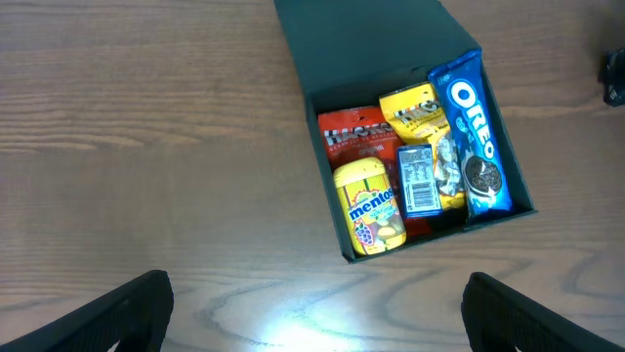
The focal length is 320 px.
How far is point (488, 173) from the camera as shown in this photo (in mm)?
327

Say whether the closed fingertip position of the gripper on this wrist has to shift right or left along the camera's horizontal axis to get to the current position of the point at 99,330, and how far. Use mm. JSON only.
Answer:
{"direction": "left", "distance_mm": 45}

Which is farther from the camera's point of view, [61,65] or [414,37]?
[61,65]

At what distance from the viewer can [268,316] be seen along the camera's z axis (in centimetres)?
37.7

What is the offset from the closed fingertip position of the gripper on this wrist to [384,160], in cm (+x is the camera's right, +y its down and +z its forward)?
(7.9, -5.1, 26.3)

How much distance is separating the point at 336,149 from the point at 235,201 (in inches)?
5.60

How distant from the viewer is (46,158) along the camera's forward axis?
40.3 cm

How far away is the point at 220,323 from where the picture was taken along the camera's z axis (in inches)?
14.77

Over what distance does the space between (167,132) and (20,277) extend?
0.246 metres

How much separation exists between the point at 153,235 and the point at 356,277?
0.836 ft

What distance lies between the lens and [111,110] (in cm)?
41.3

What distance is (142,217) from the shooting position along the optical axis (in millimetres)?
393

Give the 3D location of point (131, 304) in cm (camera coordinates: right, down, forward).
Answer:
(-4.5, 3.2, 7.7)

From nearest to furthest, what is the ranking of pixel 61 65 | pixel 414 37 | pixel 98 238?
1. pixel 414 37
2. pixel 98 238
3. pixel 61 65

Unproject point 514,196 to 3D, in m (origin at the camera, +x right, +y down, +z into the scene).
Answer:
(0.209, 0.021, 0.330)

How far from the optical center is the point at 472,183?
338mm

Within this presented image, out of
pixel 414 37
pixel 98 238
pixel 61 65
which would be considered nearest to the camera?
pixel 414 37

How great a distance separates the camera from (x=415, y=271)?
0.385 metres

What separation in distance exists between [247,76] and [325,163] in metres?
0.185

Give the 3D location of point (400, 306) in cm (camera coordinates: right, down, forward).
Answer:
(10.3, 15.6, 37.9)

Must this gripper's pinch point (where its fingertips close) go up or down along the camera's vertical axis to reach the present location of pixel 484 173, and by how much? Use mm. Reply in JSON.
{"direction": "up", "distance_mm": 36}

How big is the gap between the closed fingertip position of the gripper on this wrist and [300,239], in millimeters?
299

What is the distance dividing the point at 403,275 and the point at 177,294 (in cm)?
27.5

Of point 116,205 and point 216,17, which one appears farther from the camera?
point 216,17

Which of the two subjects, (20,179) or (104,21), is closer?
(20,179)

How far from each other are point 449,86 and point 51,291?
52.1 centimetres

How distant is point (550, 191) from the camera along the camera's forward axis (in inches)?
15.79
